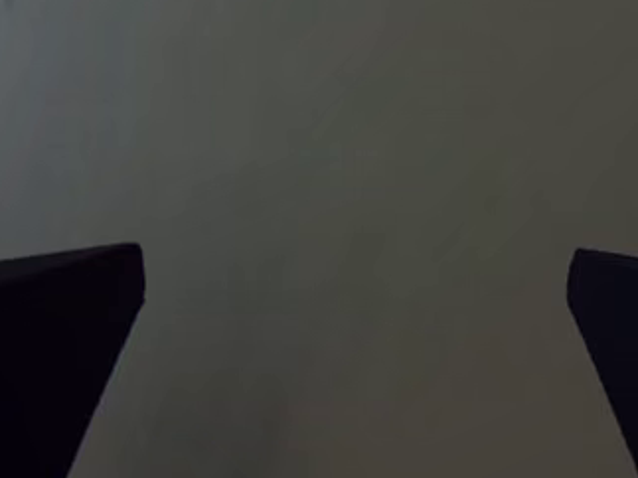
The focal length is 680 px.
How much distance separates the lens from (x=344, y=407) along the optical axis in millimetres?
568

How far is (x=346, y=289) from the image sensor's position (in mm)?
538

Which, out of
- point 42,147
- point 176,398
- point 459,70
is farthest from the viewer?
point 176,398

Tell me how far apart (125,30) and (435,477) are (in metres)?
0.462

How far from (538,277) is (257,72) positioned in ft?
0.898

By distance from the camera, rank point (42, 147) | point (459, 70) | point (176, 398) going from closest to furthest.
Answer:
point (459, 70)
point (42, 147)
point (176, 398)

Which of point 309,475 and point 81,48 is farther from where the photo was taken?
point 309,475

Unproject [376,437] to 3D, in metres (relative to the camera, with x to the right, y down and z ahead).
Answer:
(0.047, 0.175, 0.575)

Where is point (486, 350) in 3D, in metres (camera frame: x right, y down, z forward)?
(0.136, 0.096, 0.547)

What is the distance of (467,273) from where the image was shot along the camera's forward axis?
20.85 inches

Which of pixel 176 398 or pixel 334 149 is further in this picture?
pixel 176 398

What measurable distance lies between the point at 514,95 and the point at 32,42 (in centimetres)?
38.5

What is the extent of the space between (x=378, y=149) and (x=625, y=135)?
0.197 m

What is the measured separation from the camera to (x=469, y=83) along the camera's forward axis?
490mm

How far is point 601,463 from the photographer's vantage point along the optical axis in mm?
576

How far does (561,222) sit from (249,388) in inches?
11.39

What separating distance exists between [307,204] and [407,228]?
0.079m

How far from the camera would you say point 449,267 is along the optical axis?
20.83 inches

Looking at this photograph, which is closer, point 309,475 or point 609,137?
point 609,137

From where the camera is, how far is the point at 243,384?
56.8 centimetres

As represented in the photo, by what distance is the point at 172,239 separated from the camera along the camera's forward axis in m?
0.537

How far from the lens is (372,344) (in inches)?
21.67

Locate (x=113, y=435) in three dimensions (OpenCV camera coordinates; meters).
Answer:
(-0.188, 0.188, 0.593)
